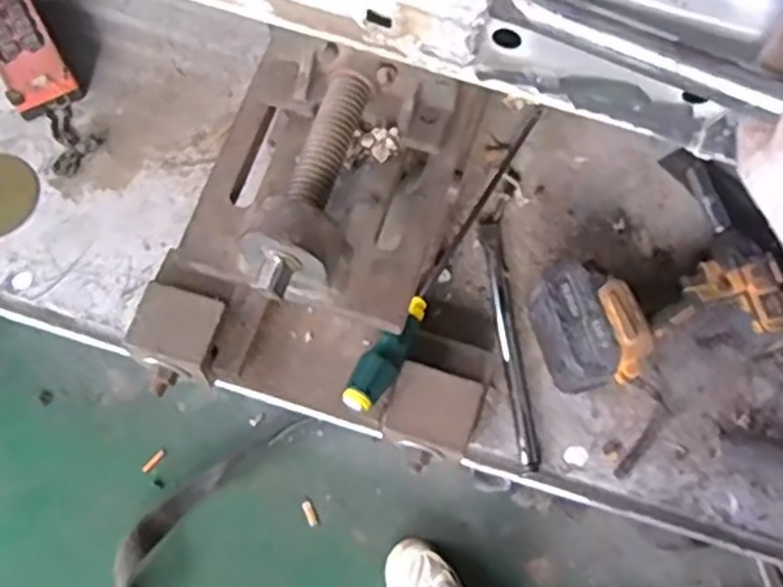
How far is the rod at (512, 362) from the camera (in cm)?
78.9
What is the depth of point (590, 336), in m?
0.72
